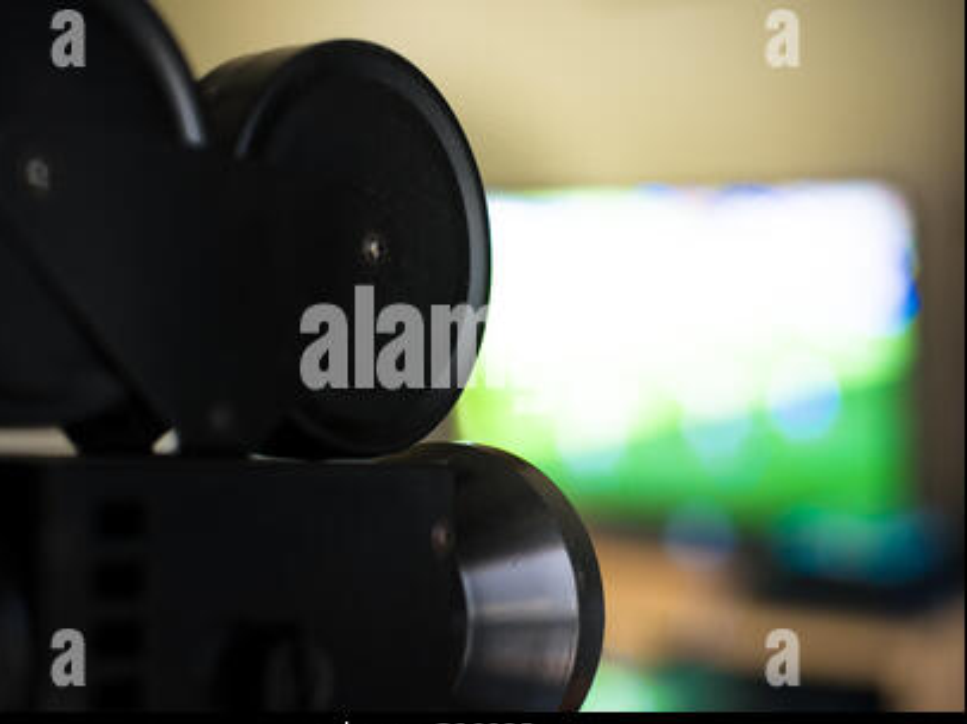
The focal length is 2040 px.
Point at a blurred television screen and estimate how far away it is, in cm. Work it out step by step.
Location: (715, 363)
Endpoints: (496, 277), (911, 444)
Span in pixels = √((911 − 496)² + (444 − 277)²) = 447 px
Real span ≈ 78.0 cm
Depth = focal length × real span / span in pixels = 2040 × 78.0 / 447 = 356.0 cm
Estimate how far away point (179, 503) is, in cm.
144.2
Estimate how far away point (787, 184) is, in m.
3.590
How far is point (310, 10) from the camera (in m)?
3.540
